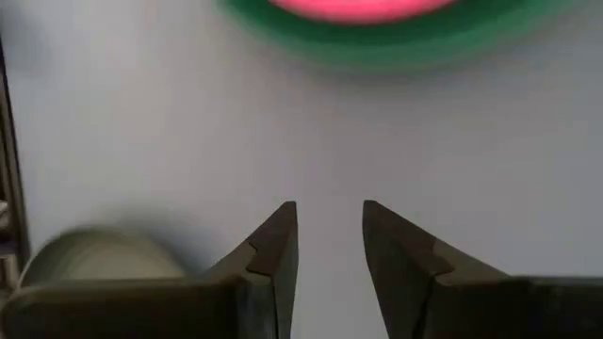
Which way does the grey plate seen at (94,250) need to move relative to the camera to reach the green plate seen at (396,38), farther or closer? Answer: Closer
in the frame, does the grey plate seen at (94,250) sit left or right of the green plate seen at (396,38)? Answer: Left
Which vertical direction in the frame gets the green plate seen at (396,38) over to the grey plate seen at (94,250)? Answer: Down
